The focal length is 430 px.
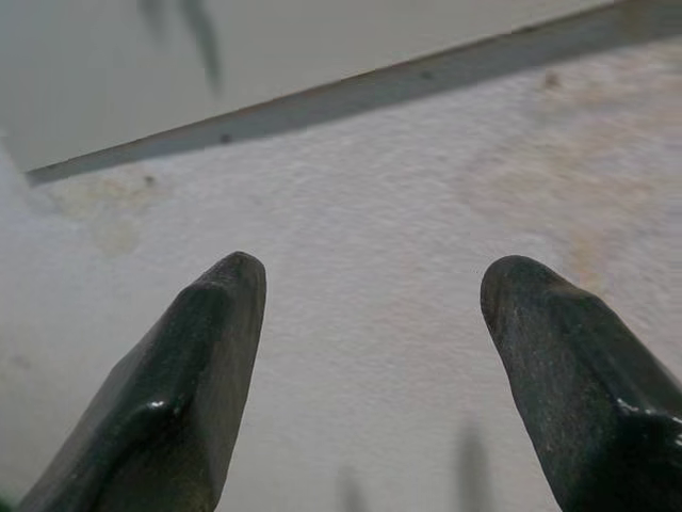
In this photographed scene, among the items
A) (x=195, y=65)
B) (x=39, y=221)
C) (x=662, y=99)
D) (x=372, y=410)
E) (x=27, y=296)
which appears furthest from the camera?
(x=27, y=296)

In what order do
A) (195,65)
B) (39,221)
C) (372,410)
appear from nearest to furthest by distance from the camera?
(195,65) < (372,410) < (39,221)

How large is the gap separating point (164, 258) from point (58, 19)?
0.357ft

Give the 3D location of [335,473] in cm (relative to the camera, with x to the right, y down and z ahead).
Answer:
(-0.4, 13.3, 25.9)

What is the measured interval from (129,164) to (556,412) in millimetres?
192

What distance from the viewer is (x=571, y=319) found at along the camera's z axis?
69 millimetres

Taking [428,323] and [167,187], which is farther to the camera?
[167,187]

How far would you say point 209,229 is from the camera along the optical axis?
7.69 inches

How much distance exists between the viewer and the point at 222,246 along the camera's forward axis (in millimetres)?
197

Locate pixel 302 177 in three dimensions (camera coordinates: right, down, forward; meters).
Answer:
(-0.014, -0.027, 0.160)

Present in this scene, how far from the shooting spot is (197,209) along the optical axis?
7.53 inches

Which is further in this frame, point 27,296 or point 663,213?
point 27,296

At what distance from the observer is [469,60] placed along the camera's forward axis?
117 millimetres

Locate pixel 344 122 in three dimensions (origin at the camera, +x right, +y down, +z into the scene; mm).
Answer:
(1, -42, 142)

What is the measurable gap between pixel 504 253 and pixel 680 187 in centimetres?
4.9

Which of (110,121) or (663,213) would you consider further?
(110,121)

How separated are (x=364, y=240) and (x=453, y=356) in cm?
6.0

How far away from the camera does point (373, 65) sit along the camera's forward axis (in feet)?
0.418

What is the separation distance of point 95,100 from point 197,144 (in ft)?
0.167

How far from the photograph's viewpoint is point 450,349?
0.172 m

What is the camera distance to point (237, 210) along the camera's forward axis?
18.2 cm

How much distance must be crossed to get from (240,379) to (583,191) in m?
0.106

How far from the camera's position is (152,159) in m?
0.187
